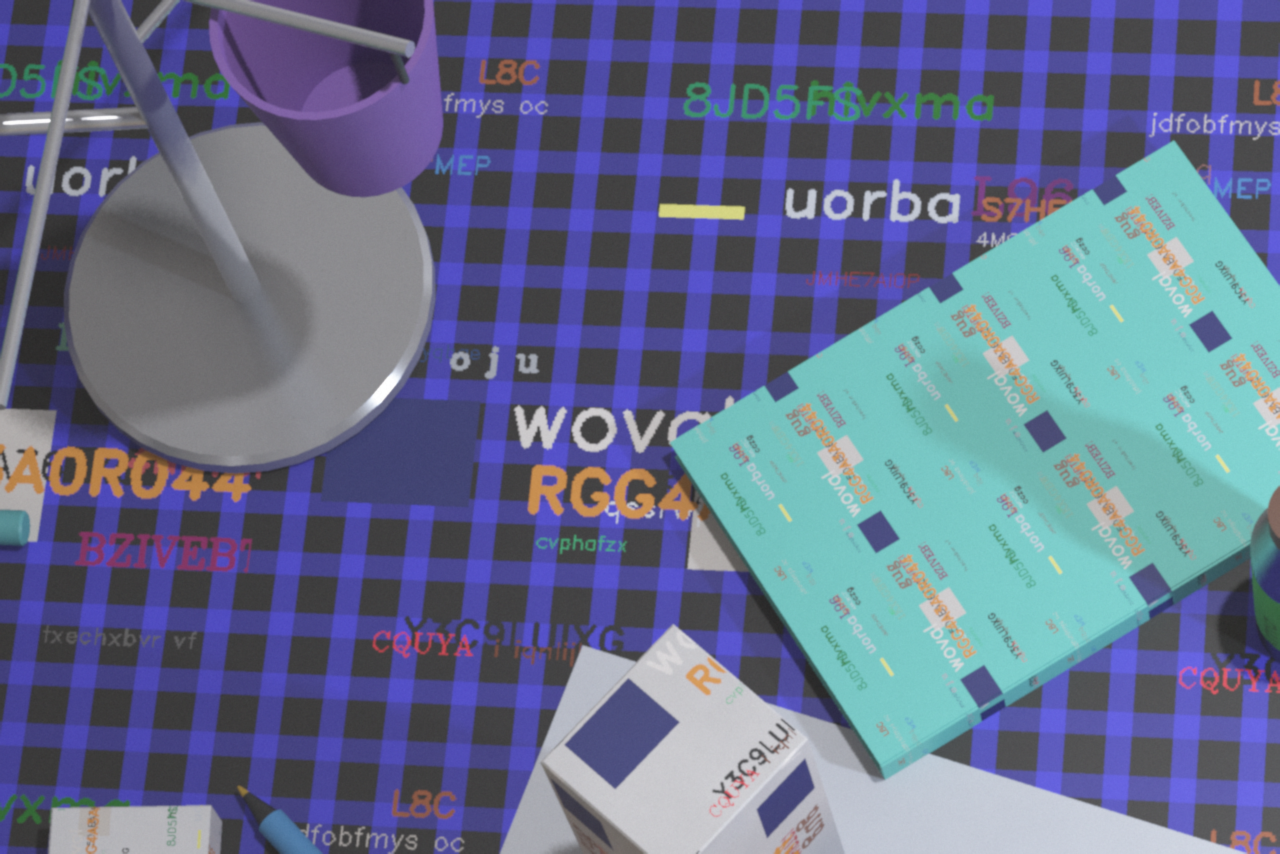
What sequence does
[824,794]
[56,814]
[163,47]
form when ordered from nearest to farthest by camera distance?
[824,794] → [56,814] → [163,47]

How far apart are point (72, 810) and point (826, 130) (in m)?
0.417

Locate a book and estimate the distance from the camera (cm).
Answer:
[1011, 459], 207.9 cm

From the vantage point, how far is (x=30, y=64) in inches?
87.65

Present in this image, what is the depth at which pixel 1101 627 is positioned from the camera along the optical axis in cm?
204.6

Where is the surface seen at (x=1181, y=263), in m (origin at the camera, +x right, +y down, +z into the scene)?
(0.217, -0.065, 2.101)

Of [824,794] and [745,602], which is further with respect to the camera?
[745,602]

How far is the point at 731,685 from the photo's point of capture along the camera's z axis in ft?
6.112

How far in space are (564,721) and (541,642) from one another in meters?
0.035

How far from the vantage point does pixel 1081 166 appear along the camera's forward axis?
7.027 ft

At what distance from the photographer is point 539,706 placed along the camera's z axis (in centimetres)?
208.3

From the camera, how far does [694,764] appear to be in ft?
6.080

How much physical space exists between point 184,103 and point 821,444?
32.2cm

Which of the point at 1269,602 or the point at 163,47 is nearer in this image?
the point at 1269,602

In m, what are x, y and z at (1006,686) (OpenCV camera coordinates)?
(0.143, 0.101, 2.042)

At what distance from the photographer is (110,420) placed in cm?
214.9

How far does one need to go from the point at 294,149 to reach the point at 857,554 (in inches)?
12.28

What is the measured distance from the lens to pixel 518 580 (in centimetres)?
210.5
